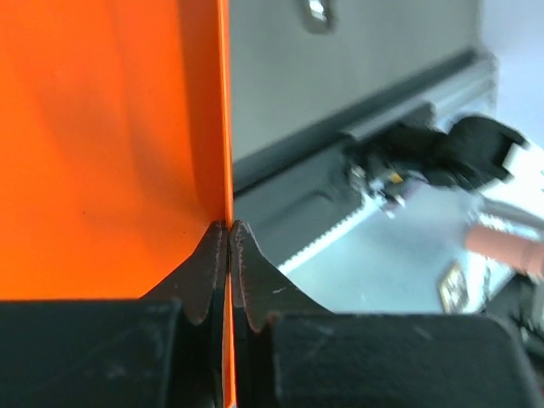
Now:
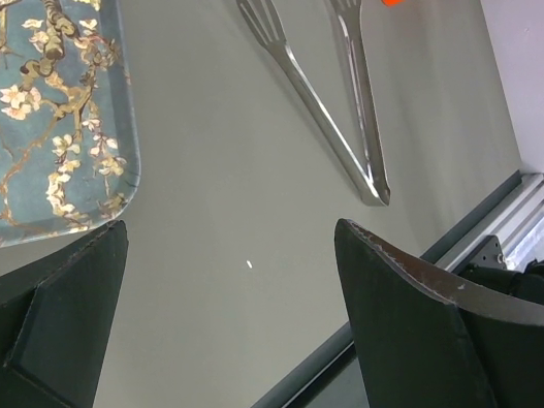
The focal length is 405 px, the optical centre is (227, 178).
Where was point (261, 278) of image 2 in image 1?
hidden
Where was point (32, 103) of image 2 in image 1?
out of view
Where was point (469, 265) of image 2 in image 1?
[399, 124]
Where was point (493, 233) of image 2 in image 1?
[430, 101]
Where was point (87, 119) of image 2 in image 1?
out of view
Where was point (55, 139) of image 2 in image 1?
out of view
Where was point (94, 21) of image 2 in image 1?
out of view
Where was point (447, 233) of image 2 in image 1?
[386, 88]
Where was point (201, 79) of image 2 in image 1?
out of view
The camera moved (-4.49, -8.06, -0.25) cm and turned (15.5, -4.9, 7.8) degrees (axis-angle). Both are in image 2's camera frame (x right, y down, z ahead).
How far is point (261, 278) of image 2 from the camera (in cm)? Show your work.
Match in image 1: hidden, so can't triangulate
Estimated depth: about 37.7 cm
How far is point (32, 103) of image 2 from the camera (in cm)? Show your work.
Match in image 1: out of view, so can't triangulate
Estimated depth: about 27.8 cm
